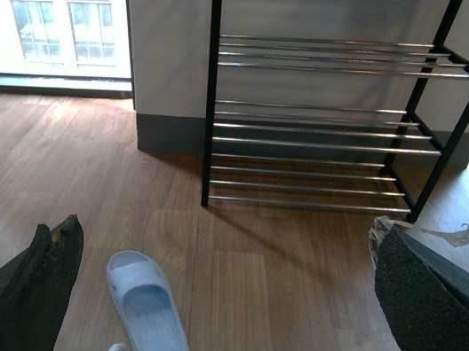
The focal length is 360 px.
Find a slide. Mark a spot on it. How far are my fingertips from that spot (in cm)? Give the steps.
Where the fingertips would meet: at (222, 228), depth ≈ 10.2 cm
Slide: at (146, 309), depth ≈ 60.8 cm
Ahead = object depth − fingertip depth = 60.8 − 10.2 = 50.6 cm
Right of the fingertips ≈ -8.7 cm
Down from the fingertips ≈ 24.8 cm
Distance = √(ahead² + right² + down²) = √(50.6² + (-8.7)² + 24.8²) = 57.0 cm
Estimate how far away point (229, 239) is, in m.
0.75
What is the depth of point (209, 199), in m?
0.85
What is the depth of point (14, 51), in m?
1.52
